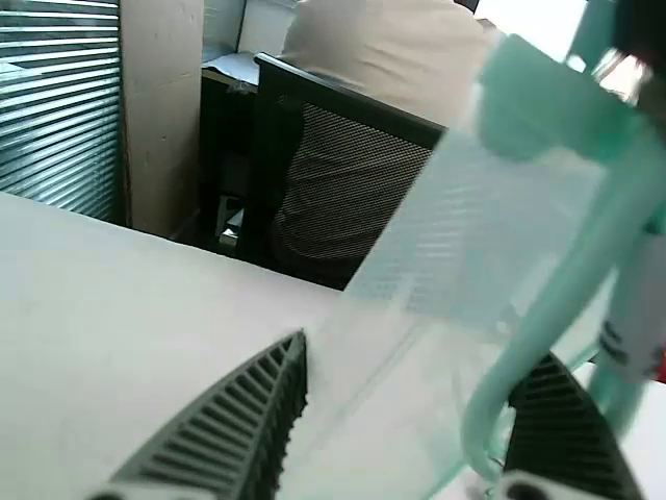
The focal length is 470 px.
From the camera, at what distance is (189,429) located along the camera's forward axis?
89mm

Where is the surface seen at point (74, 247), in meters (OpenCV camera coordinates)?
(-0.215, 0.002, 0.411)

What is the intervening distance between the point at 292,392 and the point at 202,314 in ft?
0.997

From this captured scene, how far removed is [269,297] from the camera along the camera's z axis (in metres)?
0.443

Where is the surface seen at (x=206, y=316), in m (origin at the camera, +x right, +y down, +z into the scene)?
(-0.098, 0.060, 0.399)

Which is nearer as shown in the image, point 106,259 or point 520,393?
point 520,393

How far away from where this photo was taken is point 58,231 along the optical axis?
42.1 centimetres

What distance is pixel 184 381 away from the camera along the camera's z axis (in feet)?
1.113

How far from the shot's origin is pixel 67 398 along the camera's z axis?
30.0 cm

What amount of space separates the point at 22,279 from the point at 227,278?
162 millimetres

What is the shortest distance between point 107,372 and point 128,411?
3.6 cm

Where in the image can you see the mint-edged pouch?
(490, 229)

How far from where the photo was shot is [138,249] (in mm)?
436

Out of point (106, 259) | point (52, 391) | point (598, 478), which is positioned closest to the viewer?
point (598, 478)

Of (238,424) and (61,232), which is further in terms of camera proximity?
(61,232)

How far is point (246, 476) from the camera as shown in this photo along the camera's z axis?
0.082 m

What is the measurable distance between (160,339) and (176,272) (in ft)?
0.268

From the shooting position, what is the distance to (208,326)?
39.0 cm
